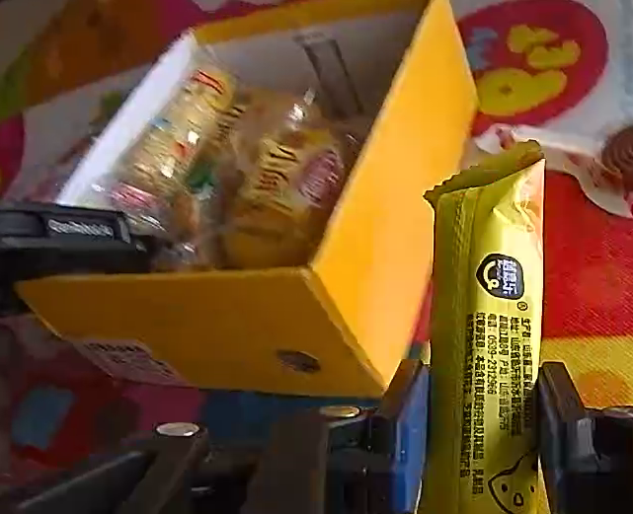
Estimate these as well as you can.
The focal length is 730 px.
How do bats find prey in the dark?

Many bats use echolocation, making high-pitched calls and listening for the echoes.

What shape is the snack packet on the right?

Long and narrow

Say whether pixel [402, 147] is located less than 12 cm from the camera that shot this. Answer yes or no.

No

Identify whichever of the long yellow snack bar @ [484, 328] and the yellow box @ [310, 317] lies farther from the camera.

yellow box

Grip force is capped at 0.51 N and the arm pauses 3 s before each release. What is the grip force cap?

0.51 N

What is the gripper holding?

A yellow wrapped snack

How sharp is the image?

The image is somewhat soft and blurry, especially around the box's contents.

